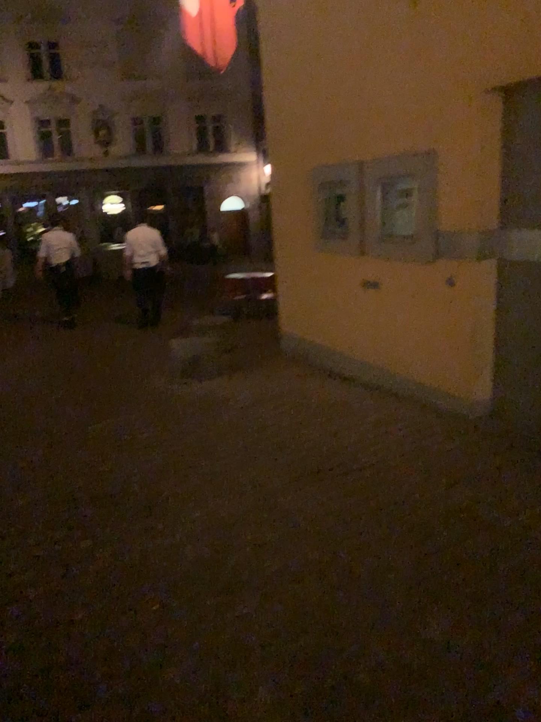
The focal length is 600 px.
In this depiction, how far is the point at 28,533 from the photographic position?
2947 millimetres

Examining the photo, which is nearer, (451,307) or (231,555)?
(231,555)

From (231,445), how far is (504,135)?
2.52 meters

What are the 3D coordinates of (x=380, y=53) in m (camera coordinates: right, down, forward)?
(0.74, -2.00, 4.01)

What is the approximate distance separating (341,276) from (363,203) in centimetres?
71

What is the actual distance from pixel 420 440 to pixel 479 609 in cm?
164

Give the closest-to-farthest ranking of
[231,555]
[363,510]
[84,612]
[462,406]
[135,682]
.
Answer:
[135,682], [84,612], [231,555], [363,510], [462,406]

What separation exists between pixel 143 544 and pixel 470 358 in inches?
92.9

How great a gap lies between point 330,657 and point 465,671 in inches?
17.4

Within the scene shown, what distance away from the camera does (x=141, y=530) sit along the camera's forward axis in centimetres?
294

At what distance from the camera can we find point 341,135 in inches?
184

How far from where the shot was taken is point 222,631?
2.19 meters

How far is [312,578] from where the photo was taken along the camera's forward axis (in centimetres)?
250

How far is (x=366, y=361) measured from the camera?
478 cm

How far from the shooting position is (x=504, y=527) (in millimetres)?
2762

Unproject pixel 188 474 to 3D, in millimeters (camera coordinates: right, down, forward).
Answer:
(-483, 724, 3596)

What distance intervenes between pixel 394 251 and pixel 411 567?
230 centimetres

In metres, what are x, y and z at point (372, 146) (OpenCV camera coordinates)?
(0.74, -1.50, 4.34)

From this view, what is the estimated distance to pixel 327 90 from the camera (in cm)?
478

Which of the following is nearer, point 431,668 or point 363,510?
point 431,668

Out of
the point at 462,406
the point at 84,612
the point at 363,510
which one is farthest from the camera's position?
the point at 462,406

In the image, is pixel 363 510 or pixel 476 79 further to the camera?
pixel 476 79

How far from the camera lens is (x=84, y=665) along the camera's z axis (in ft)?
6.70
